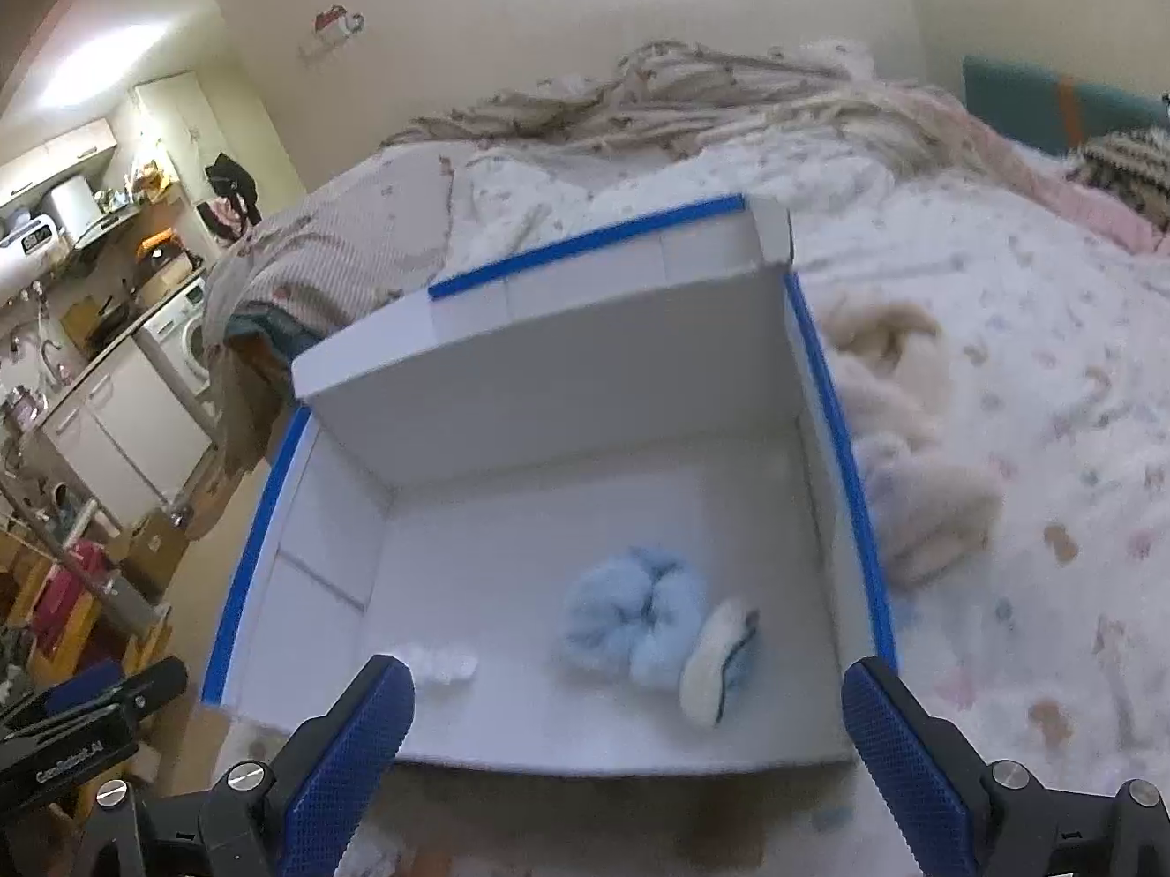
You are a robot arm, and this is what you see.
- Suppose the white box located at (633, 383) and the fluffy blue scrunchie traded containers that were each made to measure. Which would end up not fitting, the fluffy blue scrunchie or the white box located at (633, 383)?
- The white box
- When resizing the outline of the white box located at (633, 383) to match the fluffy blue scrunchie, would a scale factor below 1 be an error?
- No
